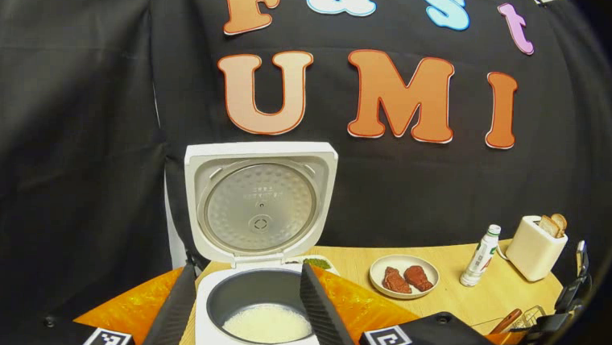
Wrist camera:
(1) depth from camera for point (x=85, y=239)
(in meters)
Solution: About 0.522 m.
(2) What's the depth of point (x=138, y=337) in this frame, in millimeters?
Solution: Roughly 62 mm from the viewpoint.
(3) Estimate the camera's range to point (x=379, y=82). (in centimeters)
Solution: Roughly 75.7 cm from the viewpoint.
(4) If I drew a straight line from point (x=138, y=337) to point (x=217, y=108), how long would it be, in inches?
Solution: Roughly 36.9 in.
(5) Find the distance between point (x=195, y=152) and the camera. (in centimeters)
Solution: It's 33.1 cm away.
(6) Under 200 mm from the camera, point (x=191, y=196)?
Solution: No
